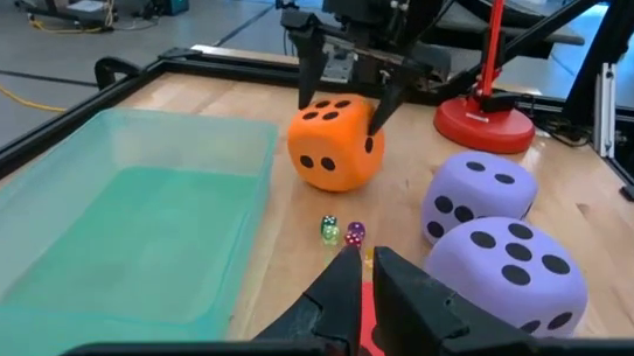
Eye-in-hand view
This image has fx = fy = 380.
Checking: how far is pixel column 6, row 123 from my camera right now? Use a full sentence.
Pixel column 6, row 123 appears at a camera distance of 219.2 centimeters.

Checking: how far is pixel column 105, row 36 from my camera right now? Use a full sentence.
Pixel column 105, row 36 appears at a camera distance of 361.4 centimeters.

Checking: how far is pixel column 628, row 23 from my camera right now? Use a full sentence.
Pixel column 628, row 23 appears at a camera distance of 53.5 centimeters.

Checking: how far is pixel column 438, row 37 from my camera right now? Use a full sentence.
Pixel column 438, row 37 appears at a camera distance of 95.6 centimeters.

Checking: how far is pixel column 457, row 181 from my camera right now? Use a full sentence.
Pixel column 457, row 181 appears at a camera distance of 32.0 centimeters.

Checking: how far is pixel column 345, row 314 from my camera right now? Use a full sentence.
Pixel column 345, row 314 appears at a camera distance of 6.6 centimeters.

